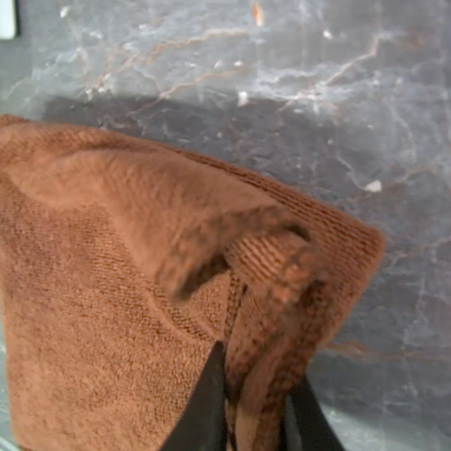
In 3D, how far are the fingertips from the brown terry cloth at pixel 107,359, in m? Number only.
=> 0.074
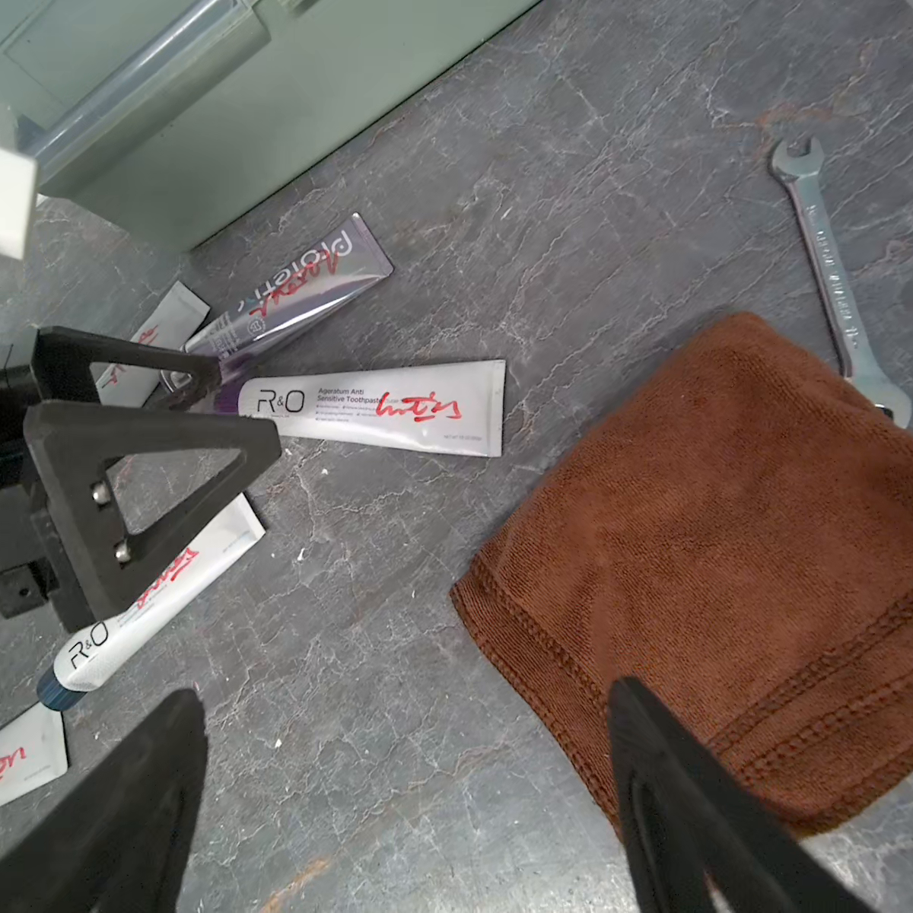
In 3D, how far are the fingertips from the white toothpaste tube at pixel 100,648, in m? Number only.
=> 0.292
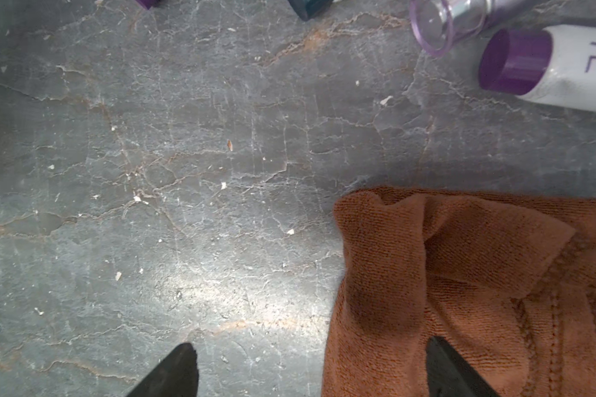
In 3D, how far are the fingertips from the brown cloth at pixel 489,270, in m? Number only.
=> 0.091
